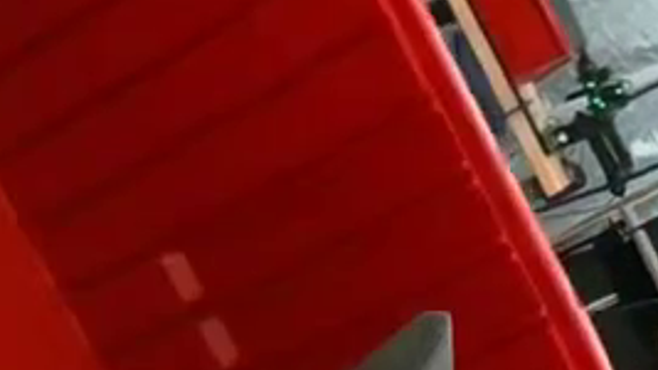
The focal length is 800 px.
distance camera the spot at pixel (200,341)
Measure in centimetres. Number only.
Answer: 36.7
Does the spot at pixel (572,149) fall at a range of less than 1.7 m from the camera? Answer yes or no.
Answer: No.
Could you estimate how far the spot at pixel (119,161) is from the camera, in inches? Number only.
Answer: 14.6
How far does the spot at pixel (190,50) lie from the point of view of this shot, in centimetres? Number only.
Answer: 35.2
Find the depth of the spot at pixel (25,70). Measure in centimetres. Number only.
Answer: 37.8
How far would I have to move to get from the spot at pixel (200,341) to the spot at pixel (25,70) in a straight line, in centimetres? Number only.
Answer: 13.9
